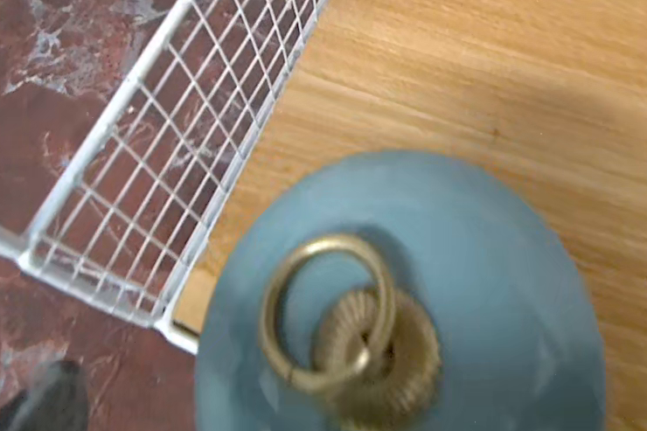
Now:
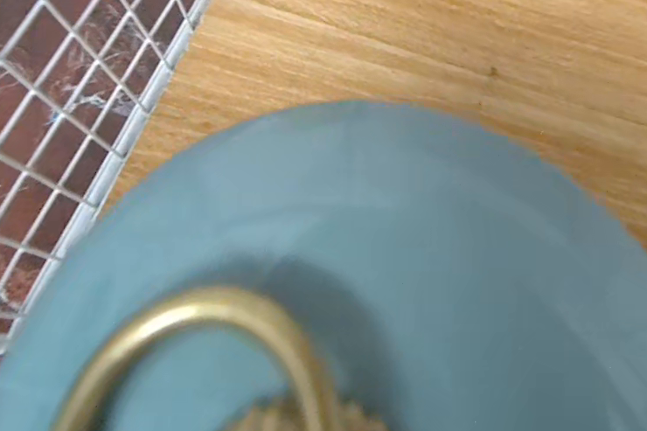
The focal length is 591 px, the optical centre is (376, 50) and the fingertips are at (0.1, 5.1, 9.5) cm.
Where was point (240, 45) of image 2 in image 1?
[310, 111]
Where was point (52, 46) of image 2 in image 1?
[194, 112]
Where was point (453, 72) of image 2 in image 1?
[466, 132]
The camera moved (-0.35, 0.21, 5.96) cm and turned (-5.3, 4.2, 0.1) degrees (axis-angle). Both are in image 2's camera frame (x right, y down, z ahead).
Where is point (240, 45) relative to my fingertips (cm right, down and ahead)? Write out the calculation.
Match in image 1: (310, 111)
Lens distortion: small
With the camera's turn undone = (310, 111) rotated by (5.3, -4.2, -0.1) degrees = (266, 57)
Disparity in x = 266 - 240 = 26 px
Pixels from centre = 266 - 376 = -110 px
Depth = (focal length × move right - pixels from centre × move ahead) / disparity = (591 × (-0.35) - (-110) × 5.96) / 26 = (-206.85 - (-655.6)) / 26 = 448.75 / 26 = 17.3 cm
Right of the camera = (x - centre x) × depth / focal length = (240 - 376) × 17.3 / 591 = -4.0 cm
Down from the camera = (y - centre y) × depth / focal length = (45 - 50) × 17.3 / 591 = -0.1 cm
From the fingertips = (right, down, depth) - fingertips = (-4.0, -0.1, 17.3) - (0.1, 5.1, 9.5) = (-4.1, -5.2, 7.8) cm
Between the fingers? no
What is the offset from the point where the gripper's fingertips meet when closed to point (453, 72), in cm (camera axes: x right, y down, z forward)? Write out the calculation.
Match in image 1: (466, 132)
Lens distortion: small
With the camera's turn undone = (466, 132) rotated by (5.3, -4.2, -0.1) degrees = (422, 76)
Disparity in x = 422 - 453 = -31 px
Pixels from centre = 422 - 376 = 46 px
Depth = (focal length × move right - pixels from centre × move ahead) / disparity = (591 × (-0.35) - 46 × 5.96) / (-31) = (-206.85 - 274.16) / (-31) = -481.01 / (-31) = 15.5 cm
Right of the camera = (x - centre x) × depth / focal length = (453 - 376) × 15.5 / 591 = 2.0 cm
Down from the camera = (y - centre y) × depth / focal length = (72 - 50) × 15.5 / 591 = 0.6 cm
From the fingertips = (right, down, depth) - fingertips = (2.0, 0.6, 15.5) - (0.1, 5.1, 9.5) = (1.9, -4.5, 6.0) cm
Between the fingers? no
